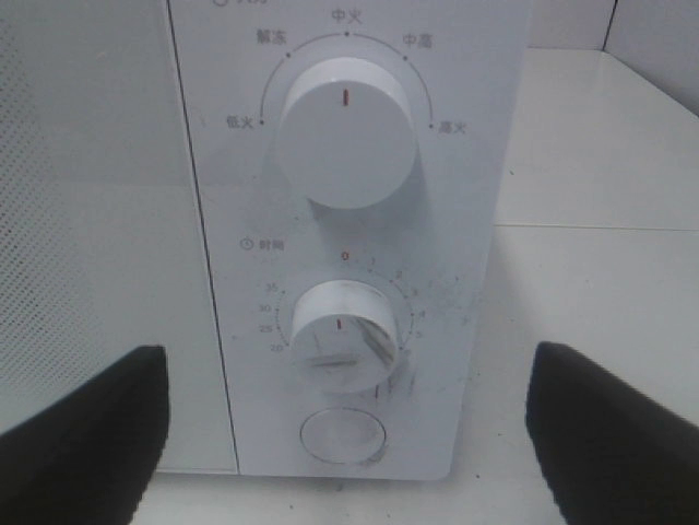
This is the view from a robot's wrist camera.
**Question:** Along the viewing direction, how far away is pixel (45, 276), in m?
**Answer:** 0.192

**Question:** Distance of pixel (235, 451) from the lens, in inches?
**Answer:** 9.5

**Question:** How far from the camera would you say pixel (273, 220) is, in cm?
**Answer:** 17.4

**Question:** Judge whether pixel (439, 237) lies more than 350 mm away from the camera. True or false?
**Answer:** False

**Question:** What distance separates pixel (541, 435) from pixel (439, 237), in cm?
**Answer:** 7.5

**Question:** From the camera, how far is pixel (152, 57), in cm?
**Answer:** 14.9

